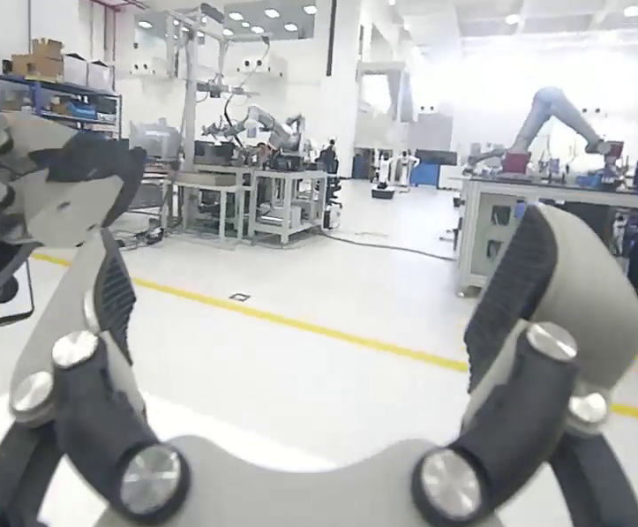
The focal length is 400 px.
[request] Taking depth into account, what's the distance between point (146,280) and point (319,417), in meters?
[reply] roughly 1.87 m
[request] distance from camera to point (616,228), in meters?
[reply] roughly 3.36 m
[request] quick q: point (382,86) under 10 m from the cam? (Y/N)
[reply] Y
[request] Distance of point (146,280) from the lens, in meters?
[reply] roughly 2.97 m
[request] What is the depth value of point (319,417), in meters?
[reply] roughly 1.72 m
